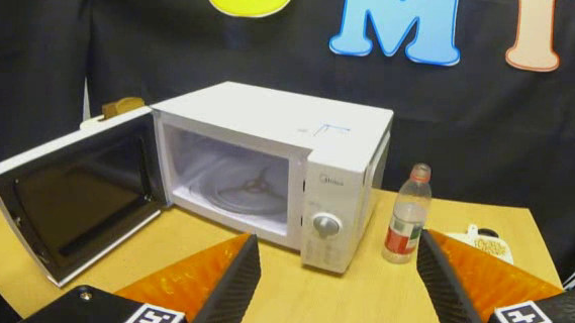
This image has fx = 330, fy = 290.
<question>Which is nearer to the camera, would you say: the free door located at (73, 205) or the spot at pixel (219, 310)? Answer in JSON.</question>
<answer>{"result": "spot at pixel (219, 310)"}</answer>
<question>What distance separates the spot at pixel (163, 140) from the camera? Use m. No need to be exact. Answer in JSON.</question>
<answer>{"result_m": 0.58}</answer>
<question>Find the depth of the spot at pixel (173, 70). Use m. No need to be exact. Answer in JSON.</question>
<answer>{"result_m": 0.93}</answer>
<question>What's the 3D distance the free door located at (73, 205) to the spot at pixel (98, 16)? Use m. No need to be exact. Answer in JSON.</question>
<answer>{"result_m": 0.85}</answer>
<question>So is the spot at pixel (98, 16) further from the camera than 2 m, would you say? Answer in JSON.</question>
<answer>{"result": false}</answer>
